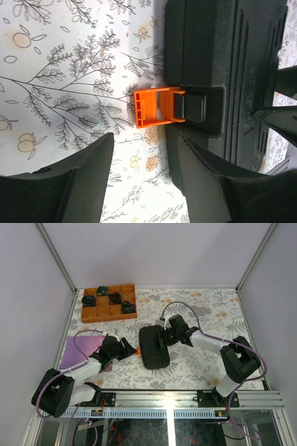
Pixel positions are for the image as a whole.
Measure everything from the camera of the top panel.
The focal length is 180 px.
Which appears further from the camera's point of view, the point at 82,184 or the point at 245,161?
the point at 245,161

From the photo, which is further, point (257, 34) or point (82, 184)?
point (257, 34)

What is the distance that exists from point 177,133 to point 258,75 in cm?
10.6

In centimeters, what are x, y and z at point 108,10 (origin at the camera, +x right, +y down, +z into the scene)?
(-3.2, -8.1, 14.1)

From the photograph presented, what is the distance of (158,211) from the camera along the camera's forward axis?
232 millimetres

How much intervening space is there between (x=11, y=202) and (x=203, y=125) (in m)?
0.15

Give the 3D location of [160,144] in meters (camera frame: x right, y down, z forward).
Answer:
(0.012, 0.035, 0.209)

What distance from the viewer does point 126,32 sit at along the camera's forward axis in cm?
15.4

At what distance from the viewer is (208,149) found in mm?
162

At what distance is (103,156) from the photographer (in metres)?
0.12

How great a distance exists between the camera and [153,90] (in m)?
0.17

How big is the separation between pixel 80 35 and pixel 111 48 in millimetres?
26

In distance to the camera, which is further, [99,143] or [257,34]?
[257,34]

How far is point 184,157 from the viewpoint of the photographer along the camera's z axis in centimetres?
12.1

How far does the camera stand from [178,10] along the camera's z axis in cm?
15.4

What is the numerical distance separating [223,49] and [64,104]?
12.9cm

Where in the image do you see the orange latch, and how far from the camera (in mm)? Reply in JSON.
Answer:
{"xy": [155, 107], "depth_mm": 188}

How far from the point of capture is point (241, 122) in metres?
0.19
